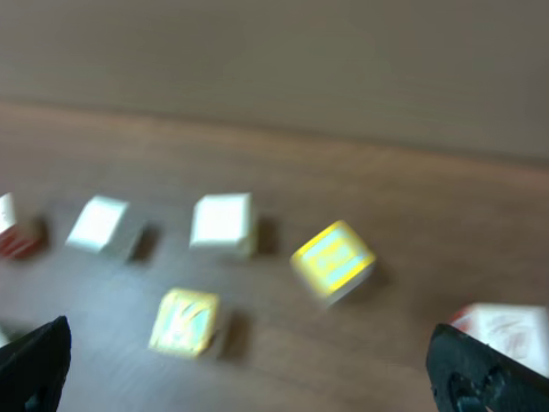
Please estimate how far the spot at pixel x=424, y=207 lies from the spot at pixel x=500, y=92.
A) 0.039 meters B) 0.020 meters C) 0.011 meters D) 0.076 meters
D)
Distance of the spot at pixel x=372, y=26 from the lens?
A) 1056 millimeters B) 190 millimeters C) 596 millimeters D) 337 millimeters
B)
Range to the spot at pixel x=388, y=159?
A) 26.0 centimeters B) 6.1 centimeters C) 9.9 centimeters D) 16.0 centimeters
A)
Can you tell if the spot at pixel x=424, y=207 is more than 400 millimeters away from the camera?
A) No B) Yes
A)
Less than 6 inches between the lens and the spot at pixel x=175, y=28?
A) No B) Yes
A)
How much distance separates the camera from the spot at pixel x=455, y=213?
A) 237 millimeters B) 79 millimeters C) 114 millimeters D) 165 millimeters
A)
